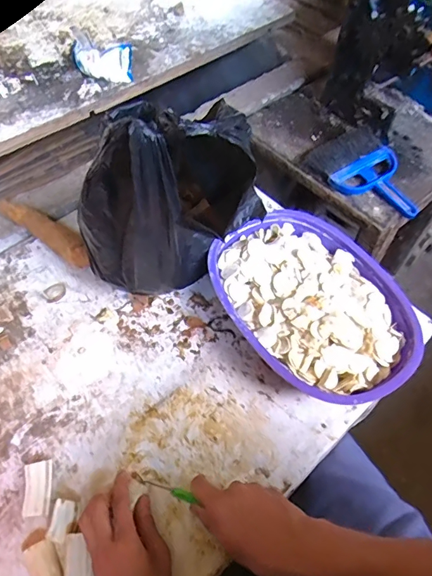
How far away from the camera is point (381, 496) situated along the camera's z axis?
0.527m

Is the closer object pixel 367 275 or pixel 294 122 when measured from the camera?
pixel 367 275

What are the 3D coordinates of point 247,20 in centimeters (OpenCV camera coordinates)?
(7.8, -65.7, 109.9)

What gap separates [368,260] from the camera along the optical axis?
611mm

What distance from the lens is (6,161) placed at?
5.012ft

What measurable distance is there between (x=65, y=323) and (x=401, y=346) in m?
0.458

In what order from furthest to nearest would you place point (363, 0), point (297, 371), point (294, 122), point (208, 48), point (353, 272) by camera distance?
point (208, 48)
point (294, 122)
point (363, 0)
point (353, 272)
point (297, 371)

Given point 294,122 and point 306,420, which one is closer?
point 306,420

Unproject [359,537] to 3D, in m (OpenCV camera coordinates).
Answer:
(0.123, 0.213, 0.371)

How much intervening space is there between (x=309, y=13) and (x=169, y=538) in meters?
1.597

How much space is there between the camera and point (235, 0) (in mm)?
1150

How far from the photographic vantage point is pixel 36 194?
0.771m

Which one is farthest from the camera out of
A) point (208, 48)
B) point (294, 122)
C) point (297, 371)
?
point (208, 48)

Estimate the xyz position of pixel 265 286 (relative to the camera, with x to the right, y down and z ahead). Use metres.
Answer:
(0.066, -0.002, 0.595)

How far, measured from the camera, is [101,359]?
1.953ft

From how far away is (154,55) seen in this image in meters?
0.980

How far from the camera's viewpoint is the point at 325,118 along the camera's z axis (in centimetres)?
89.0

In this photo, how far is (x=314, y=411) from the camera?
0.559 m

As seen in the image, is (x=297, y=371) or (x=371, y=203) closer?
(x=297, y=371)

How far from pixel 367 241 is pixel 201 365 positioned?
17.21 inches

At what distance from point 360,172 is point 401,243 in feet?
1.404

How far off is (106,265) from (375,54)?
555mm

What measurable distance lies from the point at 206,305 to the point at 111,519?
31.1cm
